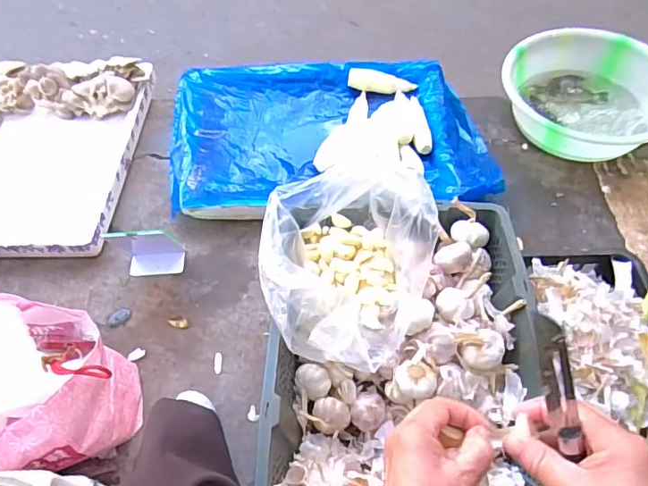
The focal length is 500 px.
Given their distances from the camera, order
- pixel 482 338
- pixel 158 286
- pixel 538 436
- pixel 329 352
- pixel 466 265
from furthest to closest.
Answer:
pixel 158 286
pixel 466 265
pixel 482 338
pixel 329 352
pixel 538 436

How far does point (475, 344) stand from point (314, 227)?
0.287 m

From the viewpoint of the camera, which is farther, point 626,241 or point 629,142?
point 629,142

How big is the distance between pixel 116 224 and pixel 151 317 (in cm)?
26.9

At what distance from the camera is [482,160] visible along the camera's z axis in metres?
1.139

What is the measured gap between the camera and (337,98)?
4.197 feet

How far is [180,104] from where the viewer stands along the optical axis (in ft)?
3.958

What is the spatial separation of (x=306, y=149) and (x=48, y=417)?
2.475ft

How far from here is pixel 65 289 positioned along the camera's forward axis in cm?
100.9

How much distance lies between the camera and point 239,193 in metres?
1.092

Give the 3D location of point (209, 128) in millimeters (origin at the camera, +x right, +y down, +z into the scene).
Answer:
(-273, -274, 1188)

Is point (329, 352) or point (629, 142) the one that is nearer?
point (329, 352)

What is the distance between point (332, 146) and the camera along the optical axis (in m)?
1.140

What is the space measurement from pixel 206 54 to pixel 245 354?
6.614ft

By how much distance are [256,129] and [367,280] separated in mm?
647

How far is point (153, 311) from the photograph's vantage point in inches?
38.21

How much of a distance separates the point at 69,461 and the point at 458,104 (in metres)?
1.103

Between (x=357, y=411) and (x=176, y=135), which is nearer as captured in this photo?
(x=357, y=411)

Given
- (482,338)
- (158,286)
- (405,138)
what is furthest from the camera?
(405,138)

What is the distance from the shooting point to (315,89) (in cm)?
129.5

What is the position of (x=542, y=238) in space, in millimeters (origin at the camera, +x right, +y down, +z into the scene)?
(457, -10, 1053)

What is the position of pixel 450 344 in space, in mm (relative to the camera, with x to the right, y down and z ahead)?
(168, 134, 662)

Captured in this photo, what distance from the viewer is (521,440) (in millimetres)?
357
